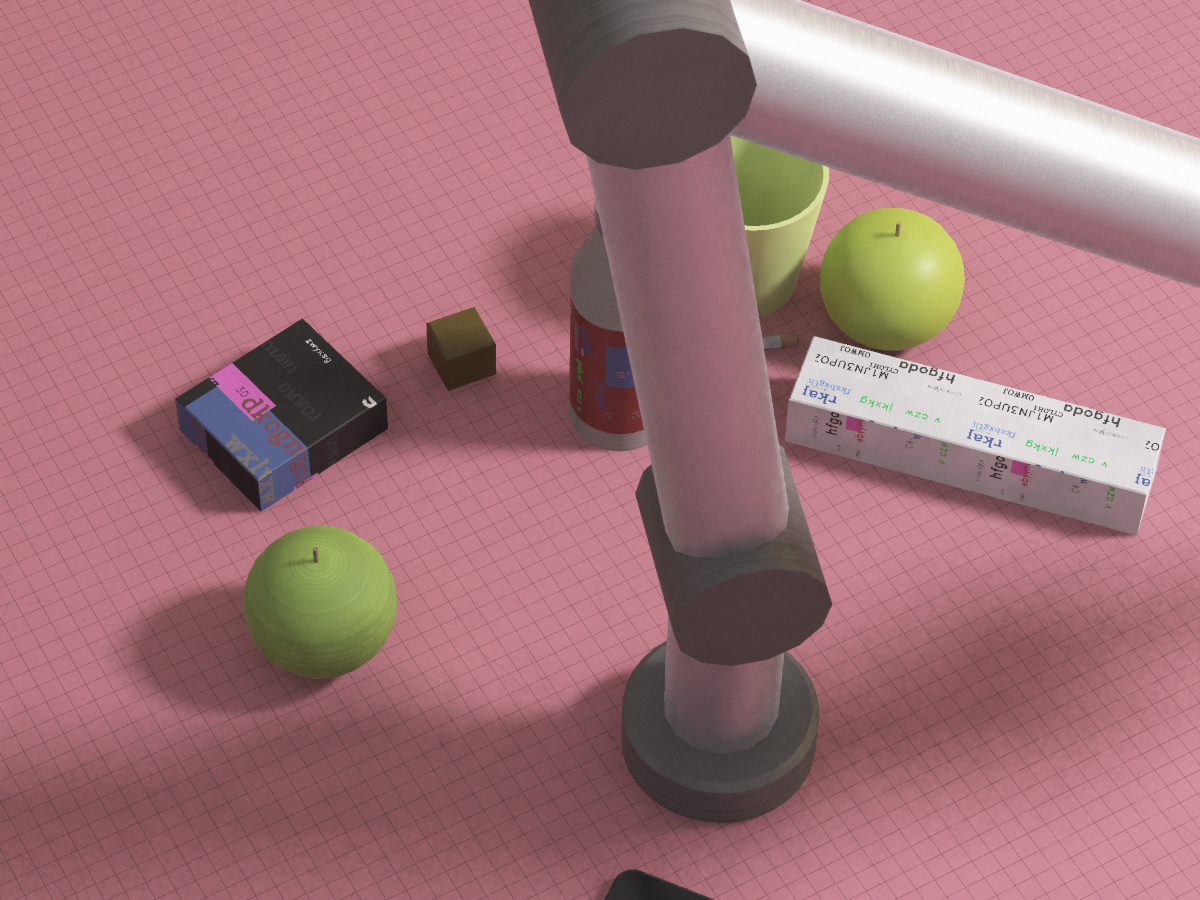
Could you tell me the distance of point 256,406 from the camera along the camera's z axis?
70.29 inches

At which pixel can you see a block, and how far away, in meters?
(461, 348), 1.811 meters

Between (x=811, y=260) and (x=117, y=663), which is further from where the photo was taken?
(x=811, y=260)

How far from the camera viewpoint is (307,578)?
5.472 ft

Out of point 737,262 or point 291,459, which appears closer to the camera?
point 737,262

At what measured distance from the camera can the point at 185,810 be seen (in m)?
1.668

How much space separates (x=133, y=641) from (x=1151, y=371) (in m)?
0.564

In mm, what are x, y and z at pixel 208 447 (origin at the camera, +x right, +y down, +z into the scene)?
(-205, -1, 1788)

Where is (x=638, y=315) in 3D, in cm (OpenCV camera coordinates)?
(1.6, -5.5, 138.8)

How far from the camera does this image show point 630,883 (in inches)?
64.42

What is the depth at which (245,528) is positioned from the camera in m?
1.772

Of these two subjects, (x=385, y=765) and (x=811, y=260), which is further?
(x=811, y=260)

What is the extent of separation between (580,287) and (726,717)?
9.45 inches

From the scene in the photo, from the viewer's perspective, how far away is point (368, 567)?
5.512ft

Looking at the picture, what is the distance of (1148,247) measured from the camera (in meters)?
1.346

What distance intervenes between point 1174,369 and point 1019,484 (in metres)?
0.131

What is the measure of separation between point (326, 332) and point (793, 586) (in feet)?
1.381

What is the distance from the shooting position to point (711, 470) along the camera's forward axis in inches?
57.69
